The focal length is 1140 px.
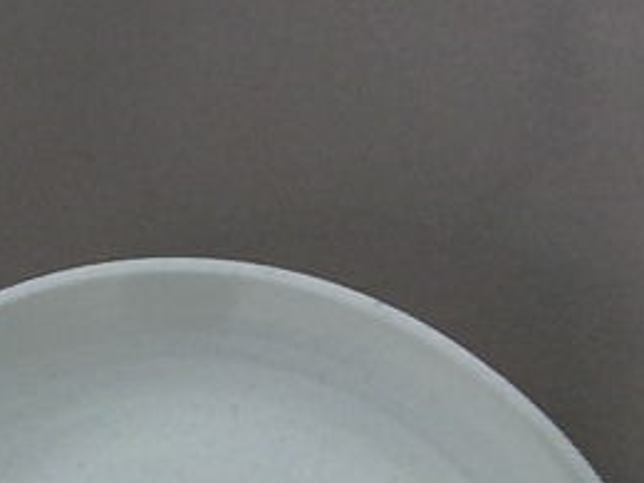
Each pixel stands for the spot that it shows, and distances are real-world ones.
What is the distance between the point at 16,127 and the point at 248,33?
5.8 cm

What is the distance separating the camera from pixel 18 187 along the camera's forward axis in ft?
0.870

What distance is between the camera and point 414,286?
255 millimetres

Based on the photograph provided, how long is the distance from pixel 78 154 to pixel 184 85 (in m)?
0.029

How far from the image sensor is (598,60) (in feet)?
0.860

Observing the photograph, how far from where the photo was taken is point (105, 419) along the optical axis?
0.245 metres

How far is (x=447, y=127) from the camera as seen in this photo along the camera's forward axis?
0.857 feet

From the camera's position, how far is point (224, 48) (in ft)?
0.880

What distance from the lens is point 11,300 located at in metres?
0.227

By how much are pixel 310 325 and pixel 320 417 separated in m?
0.023

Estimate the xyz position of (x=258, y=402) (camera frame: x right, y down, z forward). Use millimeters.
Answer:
(-14, 35, 244)

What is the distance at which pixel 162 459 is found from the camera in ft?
0.804

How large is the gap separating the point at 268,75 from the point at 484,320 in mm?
74

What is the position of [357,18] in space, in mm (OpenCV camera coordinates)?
(8, -50, 267)

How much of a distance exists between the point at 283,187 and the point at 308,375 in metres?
0.046

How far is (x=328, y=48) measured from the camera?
266mm

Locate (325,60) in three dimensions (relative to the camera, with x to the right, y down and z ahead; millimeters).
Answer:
(1, -41, 266)

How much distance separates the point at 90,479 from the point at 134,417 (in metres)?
0.017
